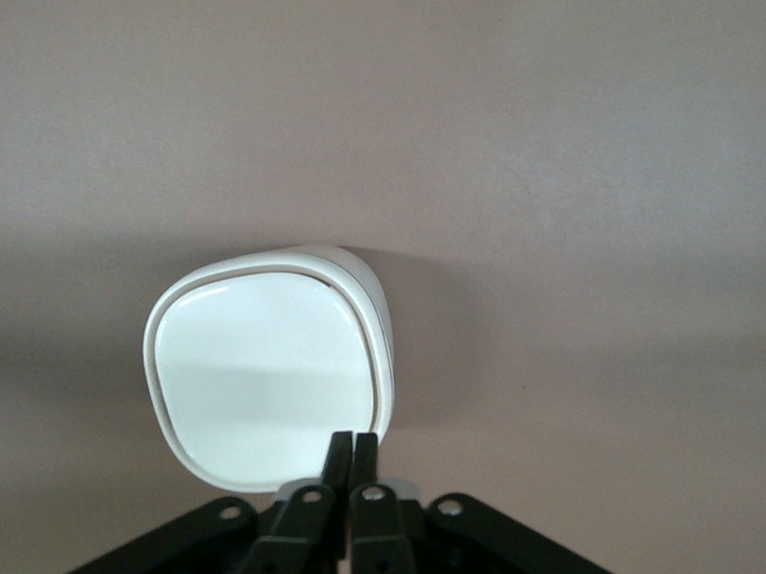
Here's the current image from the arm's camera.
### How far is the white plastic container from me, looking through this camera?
Roughly 24.3 cm from the viewpoint.

